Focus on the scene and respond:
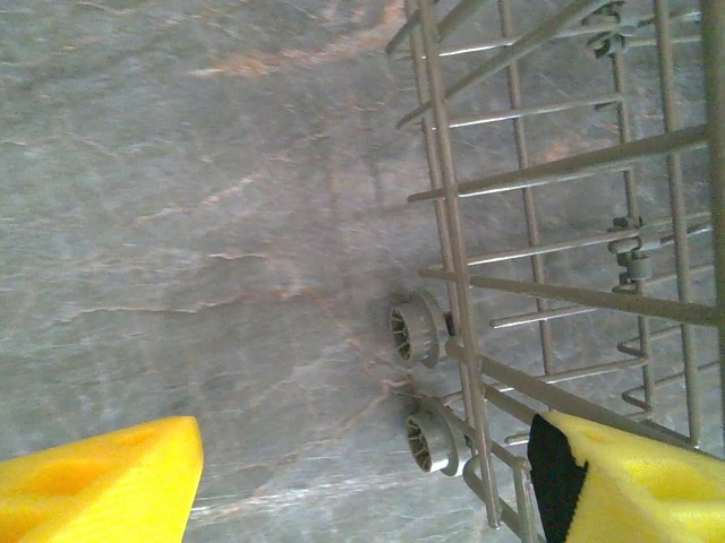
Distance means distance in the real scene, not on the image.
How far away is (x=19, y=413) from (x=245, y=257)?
10.9 cm

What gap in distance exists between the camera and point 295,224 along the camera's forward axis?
0.205 meters

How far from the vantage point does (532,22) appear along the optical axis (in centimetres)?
23.3

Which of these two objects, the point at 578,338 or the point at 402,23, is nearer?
the point at 402,23

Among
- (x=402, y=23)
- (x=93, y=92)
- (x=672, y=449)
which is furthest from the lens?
(x=402, y=23)

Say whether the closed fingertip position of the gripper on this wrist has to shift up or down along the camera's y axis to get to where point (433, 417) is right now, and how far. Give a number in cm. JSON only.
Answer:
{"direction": "down", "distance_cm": 2.9}

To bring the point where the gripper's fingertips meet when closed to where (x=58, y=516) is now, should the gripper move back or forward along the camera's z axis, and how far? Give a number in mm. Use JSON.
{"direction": "back", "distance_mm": 36}

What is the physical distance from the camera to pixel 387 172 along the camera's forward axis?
0.216m

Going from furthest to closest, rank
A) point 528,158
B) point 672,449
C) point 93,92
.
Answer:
point 528,158 → point 93,92 → point 672,449

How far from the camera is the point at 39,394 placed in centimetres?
17.9

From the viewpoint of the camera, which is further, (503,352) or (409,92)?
(503,352)

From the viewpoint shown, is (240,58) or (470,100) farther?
(470,100)

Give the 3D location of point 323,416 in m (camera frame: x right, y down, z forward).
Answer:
(-0.016, 0.069, 0.213)

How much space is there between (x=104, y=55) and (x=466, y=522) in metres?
0.281

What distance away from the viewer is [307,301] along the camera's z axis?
0.208m

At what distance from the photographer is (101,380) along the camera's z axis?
18.6cm

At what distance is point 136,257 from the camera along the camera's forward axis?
187 mm

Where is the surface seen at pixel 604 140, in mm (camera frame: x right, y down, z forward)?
(140, -75, 250)

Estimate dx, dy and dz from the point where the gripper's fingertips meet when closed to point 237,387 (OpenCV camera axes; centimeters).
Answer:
(-5.5, 1.7, 10.8)

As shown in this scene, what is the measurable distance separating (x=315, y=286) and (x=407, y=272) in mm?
46

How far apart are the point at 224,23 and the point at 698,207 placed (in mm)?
286

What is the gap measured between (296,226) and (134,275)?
7.2 centimetres

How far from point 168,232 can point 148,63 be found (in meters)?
0.071

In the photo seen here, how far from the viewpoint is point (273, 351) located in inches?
8.07

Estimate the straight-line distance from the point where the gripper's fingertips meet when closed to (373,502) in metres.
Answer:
0.152

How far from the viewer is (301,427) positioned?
21.0 cm

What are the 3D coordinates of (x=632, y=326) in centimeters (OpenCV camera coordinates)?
(16.3, 3.2, 26.2)
